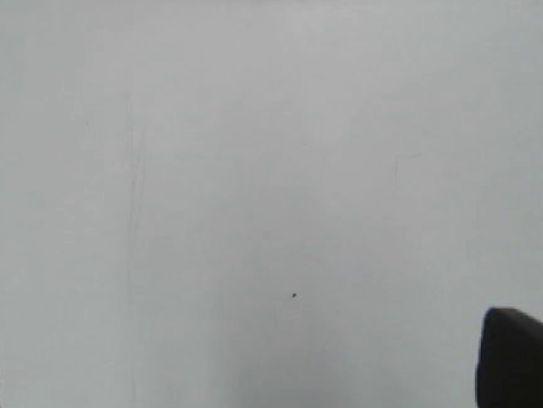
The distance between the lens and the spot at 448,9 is 18.4 inches.
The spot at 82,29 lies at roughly 17.8 inches from the camera.
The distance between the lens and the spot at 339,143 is 16.2 inches.
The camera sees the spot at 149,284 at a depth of 14.2 inches.
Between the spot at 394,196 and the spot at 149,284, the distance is 6.4 inches.
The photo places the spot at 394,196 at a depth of 15.5 inches.
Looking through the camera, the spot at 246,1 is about 18.4 inches away.
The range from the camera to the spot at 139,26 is 17.9 inches.
